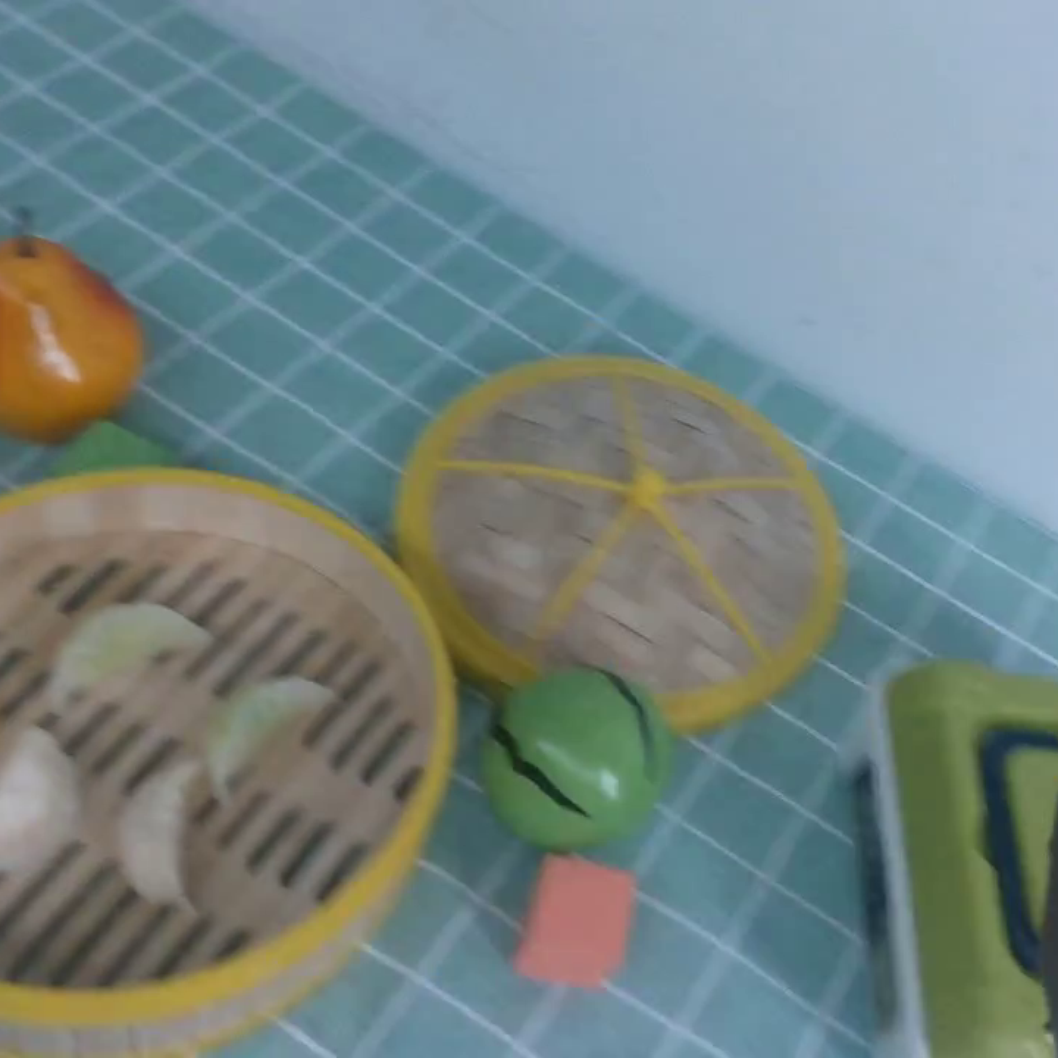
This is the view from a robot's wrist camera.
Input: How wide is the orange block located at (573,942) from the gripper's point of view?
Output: About 36 millimeters, judging by the image.
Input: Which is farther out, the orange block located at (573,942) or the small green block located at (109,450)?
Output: The small green block, it's more distant.
